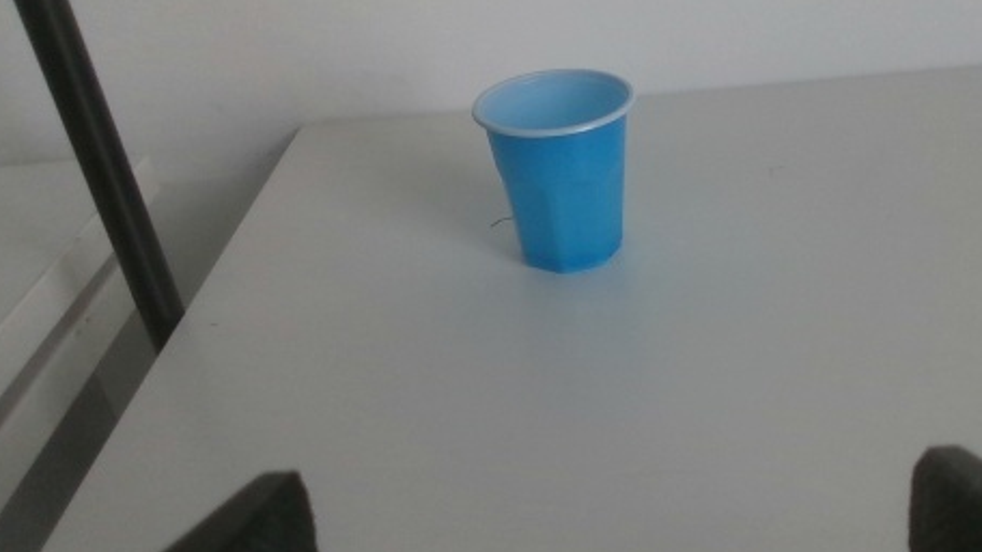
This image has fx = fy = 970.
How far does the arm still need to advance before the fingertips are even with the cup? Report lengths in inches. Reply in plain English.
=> The remaining forward travel before the fingers are even with the cup is 12.0in.
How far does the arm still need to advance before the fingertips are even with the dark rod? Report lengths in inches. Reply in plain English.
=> The remaining forward travel before the fingers are even with the dark rod is 12.8in.
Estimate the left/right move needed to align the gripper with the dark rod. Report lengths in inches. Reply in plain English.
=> To be in line with the dark rod, the fingertips should slide 8.7in to the left.
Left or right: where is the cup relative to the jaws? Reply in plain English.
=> From the hand's current position, the cup is to the left.
